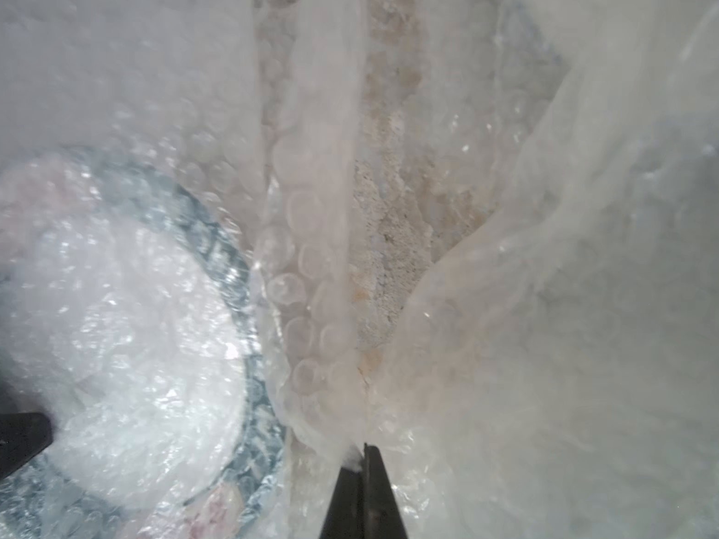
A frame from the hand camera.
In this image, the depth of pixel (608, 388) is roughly 0.138 m.
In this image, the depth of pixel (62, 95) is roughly 0.154 m.
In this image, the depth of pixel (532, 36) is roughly 0.140 m.
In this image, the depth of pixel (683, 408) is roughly 0.136 m.
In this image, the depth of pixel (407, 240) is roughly 0.144 m.
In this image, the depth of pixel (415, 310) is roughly 0.144 m.
